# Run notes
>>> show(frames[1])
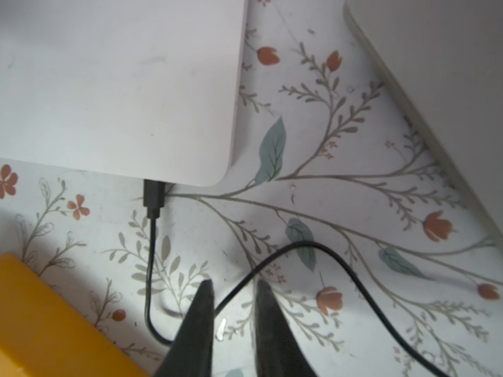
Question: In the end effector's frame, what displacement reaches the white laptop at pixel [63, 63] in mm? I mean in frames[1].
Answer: 76 left, 77 up, 48 forward

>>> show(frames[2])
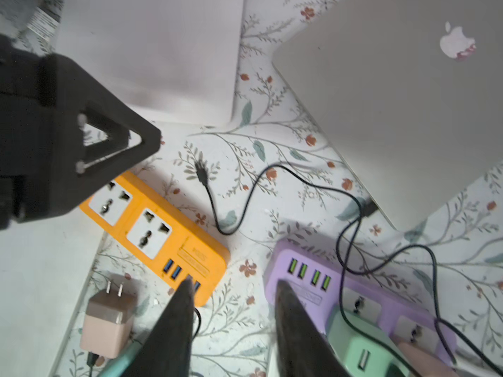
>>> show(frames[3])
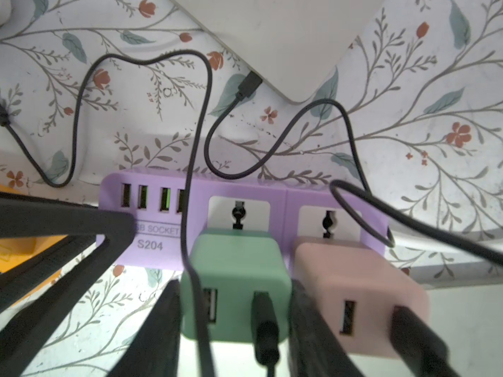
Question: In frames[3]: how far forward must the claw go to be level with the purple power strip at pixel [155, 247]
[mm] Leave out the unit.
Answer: 36

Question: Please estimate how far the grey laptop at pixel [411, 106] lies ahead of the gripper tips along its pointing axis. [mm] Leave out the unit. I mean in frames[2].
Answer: 173

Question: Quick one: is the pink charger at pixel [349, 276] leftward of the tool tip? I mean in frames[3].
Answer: no

